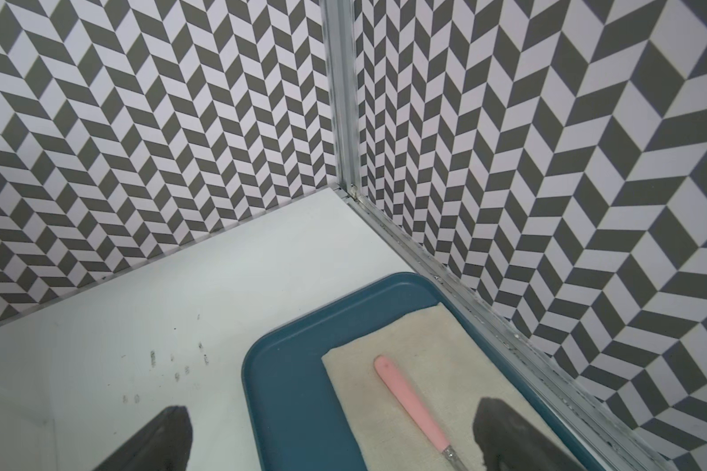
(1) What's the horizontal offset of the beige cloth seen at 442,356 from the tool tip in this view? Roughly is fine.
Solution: Right: 123 millimetres
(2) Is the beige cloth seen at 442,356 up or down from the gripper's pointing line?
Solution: Down
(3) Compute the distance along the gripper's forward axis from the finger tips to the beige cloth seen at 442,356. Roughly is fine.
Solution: 157 millimetres
